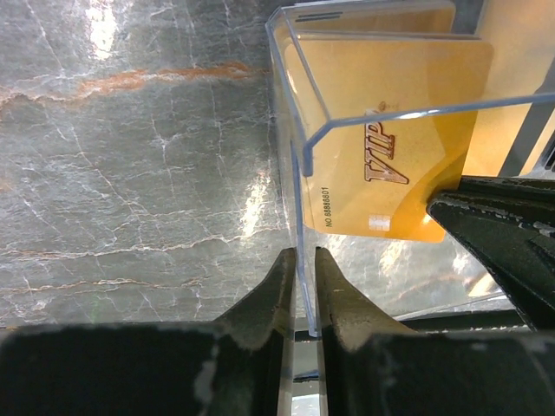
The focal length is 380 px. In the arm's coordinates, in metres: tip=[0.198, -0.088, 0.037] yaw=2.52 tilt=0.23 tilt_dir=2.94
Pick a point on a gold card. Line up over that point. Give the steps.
Gold card: at (390, 160)
Going straight down, the gripper lands at: (291, 199)
Gap right in the image ≈ 0.029 m
Gap up in the image ≈ 0.042 m
Image right, in the arm's axes = (cos(yaw), sin(yaw)) = (cos(2.52), sin(2.52)) = (-0.813, 0.582)
Image up, in the arm's axes = (-sin(yaw), cos(yaw)) = (-0.582, -0.813)
Move = gap right × image right + gap up × image up = 0.029 × (-0.813, 0.582) + 0.042 × (-0.582, -0.813) = (-0.048, -0.017) m
Goal = tip + move = (0.198, -0.088) + (-0.048, -0.017) = (0.150, -0.105) m
Length of the move = √((-0.048)² + (-0.017)²) = 0.051 m
Lined up before the move (within 0.02 m)? 0.051 ≥ 0.02, so no
